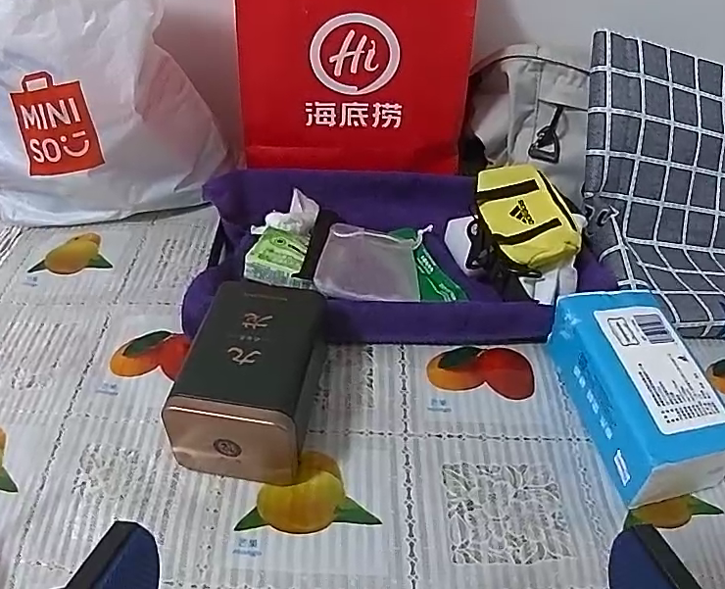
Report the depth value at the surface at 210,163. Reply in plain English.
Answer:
Depth: 23.9 inches.
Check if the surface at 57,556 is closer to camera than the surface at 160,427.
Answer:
yep
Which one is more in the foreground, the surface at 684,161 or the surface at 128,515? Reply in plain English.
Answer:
Should be the surface at 128,515.
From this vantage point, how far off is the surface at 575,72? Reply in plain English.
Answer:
It's 22.5 inches away.
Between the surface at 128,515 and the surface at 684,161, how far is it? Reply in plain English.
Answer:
My estimate is 23.5 inches.
